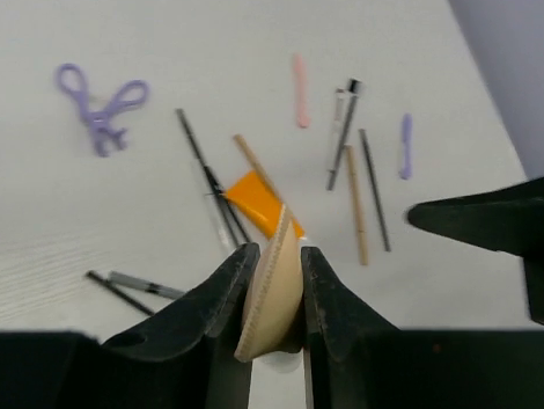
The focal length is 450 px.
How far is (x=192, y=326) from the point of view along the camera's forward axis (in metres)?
0.082

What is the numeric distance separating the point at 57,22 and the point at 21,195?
0.183 m

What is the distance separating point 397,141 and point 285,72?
0.592ft

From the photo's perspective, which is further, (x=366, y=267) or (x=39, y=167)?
(x=366, y=267)

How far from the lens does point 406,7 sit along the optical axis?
708 mm

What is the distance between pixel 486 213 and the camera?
207 mm

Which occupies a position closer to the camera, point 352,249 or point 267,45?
point 352,249

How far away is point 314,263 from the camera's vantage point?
124 mm

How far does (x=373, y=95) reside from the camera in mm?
617

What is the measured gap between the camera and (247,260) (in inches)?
5.16

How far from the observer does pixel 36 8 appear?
1.489 feet

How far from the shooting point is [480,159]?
676 mm

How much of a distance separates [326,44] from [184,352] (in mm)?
600

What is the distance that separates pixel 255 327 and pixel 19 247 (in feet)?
1.170

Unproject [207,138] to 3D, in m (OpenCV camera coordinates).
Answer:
(-0.068, -0.071, 0.491)

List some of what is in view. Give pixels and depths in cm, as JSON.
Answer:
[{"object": "slim tan stick", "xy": [357, 205], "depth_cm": 54.8}, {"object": "white table", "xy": [72, 232], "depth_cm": 40.8}, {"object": "flat orange tube", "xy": [252, 199], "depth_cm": 48.1}]

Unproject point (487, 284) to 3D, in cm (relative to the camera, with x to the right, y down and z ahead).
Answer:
(29.7, 11.0, 60.5)

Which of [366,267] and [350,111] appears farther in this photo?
[350,111]
